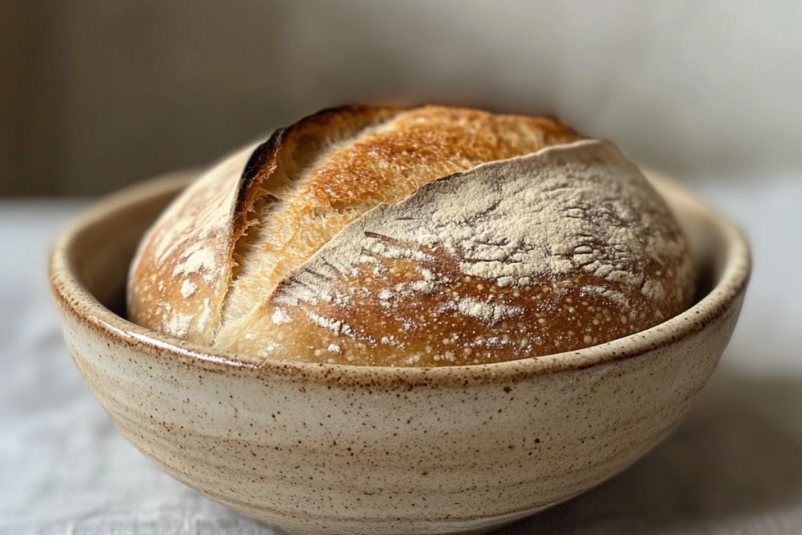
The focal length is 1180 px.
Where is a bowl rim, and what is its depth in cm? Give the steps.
Location: (367, 373)
Opposite edges: (59, 305), (714, 320)
Size in the image = sqrt((714 - 59)^2 + (320 - 305)^2) = 655 px
Physical size ≈ 21.9 cm
Distance = focal length * physical size / size in the image = 1180 * 21.9 / 655 = 39.5 cm
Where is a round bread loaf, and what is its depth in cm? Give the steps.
Location: (412, 243)
Opposite edges: (136, 259), (681, 235)
Size in the image = sqrt((681 - 136)^2 + (259 - 235)^2) = 546 px
Physical size ≈ 19.5 cm
Distance = focal length * physical size / size in the image = 1180 * 19.5 / 546 = 42.1 cm
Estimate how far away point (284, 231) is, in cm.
42.3
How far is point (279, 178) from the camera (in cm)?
44.2
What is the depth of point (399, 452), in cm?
38.0
